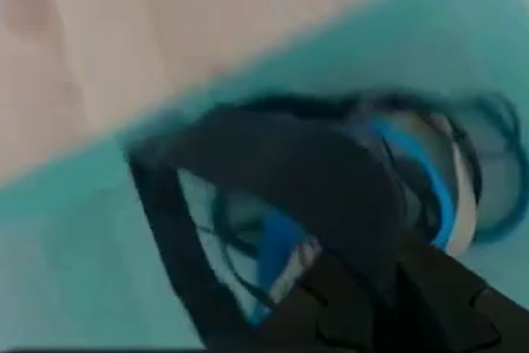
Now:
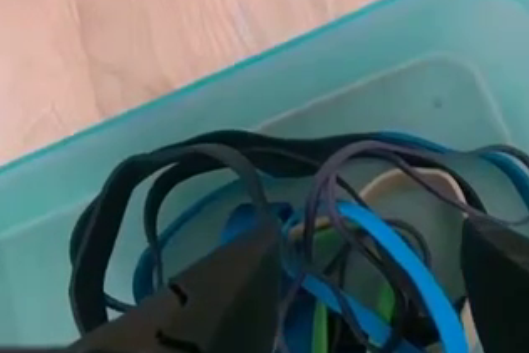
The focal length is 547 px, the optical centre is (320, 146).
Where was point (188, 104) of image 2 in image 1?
[239, 75]
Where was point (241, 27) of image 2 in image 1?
[278, 13]
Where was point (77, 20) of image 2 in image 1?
[151, 14]
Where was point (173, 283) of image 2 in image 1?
on the gripper
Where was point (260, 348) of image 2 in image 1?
on the gripper
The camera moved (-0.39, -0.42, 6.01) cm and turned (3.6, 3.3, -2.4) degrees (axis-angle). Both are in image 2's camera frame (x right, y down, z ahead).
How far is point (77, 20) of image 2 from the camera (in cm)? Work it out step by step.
In image 1: (151, 14)
Lens distortion: small
With the camera's turn undone = (151, 14) rotated by (-3.6, -3.3, 2.4) degrees = (123, 40)
Disparity in x = 123 - 77 = 46 px
Pixels from centre = 123 - 320 = -197 px
Depth = (focal length · move right - pixels from centre · move ahead) / disparity = (547 · (-0.39) - (-197) · 6.01) / 46 = (-213.33 - (-1183.97)) / 46 = 970.64 / 46 = 21.1 cm
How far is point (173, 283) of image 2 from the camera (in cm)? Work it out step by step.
In image 1: it moves with the camera, so can't triangulate
Depth ≈ 7.6 cm
